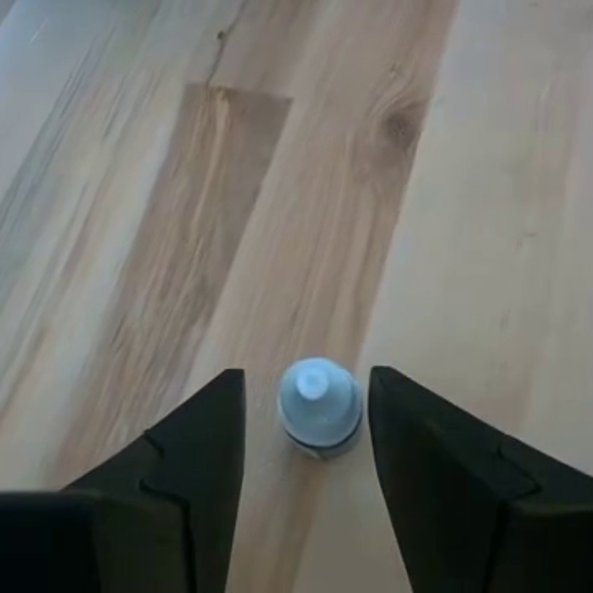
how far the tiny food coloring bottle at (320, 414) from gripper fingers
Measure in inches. Approximately 0.5 inches.
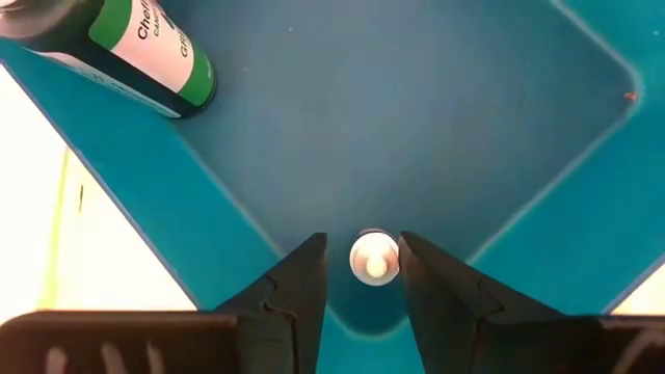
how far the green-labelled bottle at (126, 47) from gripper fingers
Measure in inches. Approximately 3.8 inches.
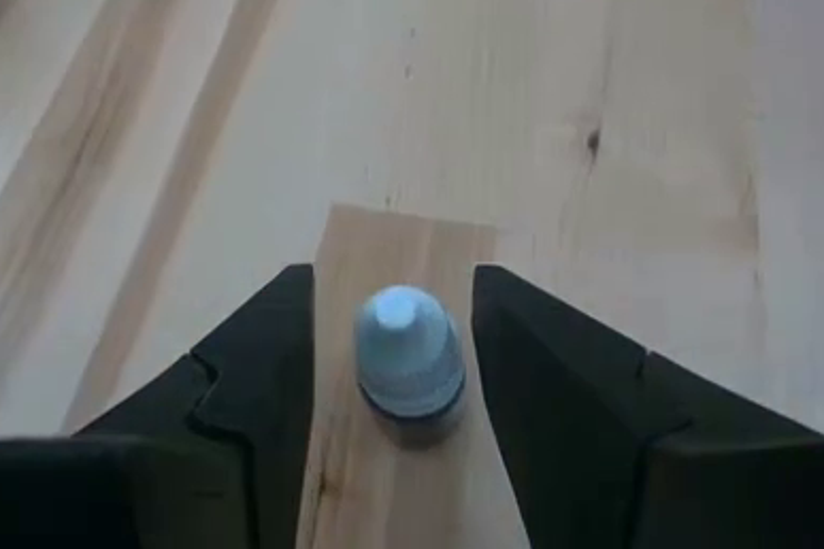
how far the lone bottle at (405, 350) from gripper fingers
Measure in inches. Approximately 0.5 inches.
